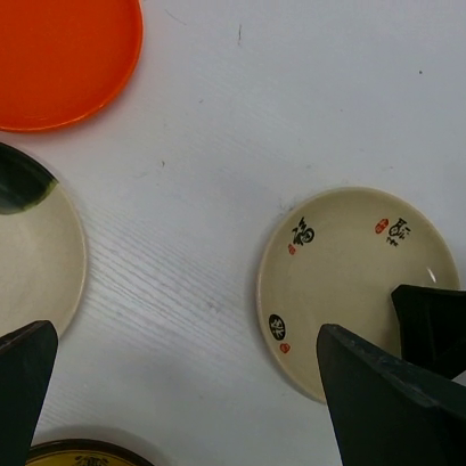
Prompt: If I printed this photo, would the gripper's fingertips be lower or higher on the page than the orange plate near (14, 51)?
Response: Lower.

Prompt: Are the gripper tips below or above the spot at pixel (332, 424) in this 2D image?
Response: Above.

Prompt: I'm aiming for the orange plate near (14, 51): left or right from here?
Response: Left.

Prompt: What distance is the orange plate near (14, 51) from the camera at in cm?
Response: 28.6 cm.

